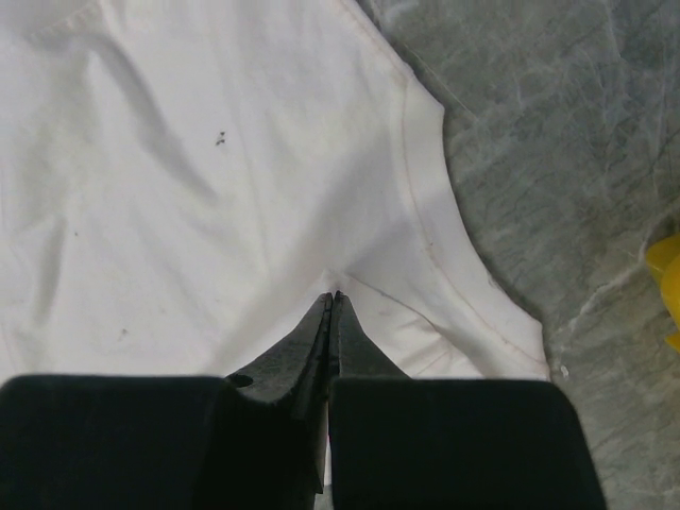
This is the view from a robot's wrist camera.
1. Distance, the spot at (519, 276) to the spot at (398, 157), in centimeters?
~9.8 cm
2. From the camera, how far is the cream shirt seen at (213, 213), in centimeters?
Close to 26.5 cm.
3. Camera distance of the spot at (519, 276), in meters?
I'd say 0.243 m.
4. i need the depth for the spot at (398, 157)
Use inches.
Maybe 9.3 in.
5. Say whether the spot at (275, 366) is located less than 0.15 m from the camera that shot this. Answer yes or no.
yes
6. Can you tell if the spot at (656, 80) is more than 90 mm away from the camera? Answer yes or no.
yes
